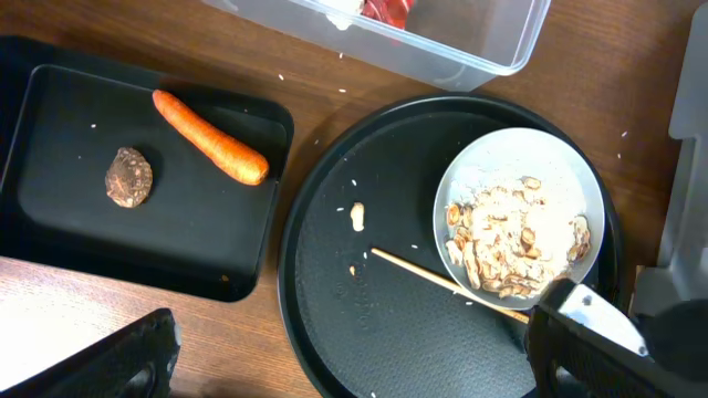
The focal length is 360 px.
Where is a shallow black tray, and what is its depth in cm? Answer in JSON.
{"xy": [66, 254], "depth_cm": 34.3}
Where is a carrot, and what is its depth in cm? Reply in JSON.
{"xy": [211, 137], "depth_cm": 33.5}
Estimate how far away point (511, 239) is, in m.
0.374
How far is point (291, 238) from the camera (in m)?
0.353
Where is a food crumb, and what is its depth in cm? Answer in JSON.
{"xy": [356, 217], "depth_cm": 37.1}
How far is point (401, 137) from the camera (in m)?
0.377
